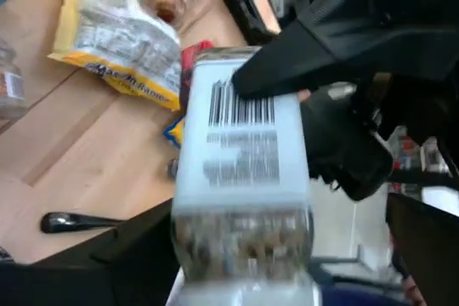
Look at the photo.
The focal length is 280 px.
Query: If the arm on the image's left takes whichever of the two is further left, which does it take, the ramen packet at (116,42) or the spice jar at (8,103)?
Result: the spice jar
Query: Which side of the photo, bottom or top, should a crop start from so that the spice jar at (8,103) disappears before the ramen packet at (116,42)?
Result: bottom
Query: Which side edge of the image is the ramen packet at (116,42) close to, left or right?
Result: left
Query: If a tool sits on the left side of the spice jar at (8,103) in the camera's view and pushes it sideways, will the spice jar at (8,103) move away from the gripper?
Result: no
